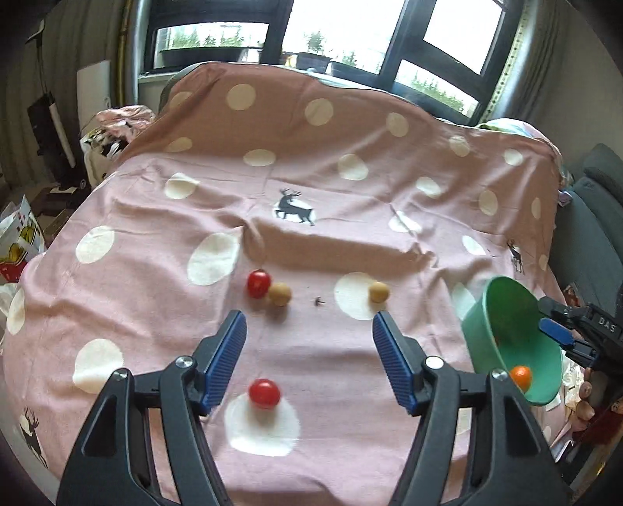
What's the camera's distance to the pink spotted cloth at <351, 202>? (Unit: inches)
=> Somewhere near 16.6in.
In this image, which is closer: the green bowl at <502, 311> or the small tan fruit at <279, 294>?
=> The small tan fruit, I think.
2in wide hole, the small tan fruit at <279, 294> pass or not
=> yes
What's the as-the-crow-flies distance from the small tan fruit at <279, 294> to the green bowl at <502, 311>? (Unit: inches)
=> Estimated: 13.8in.
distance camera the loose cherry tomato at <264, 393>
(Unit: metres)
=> That's 0.170m.
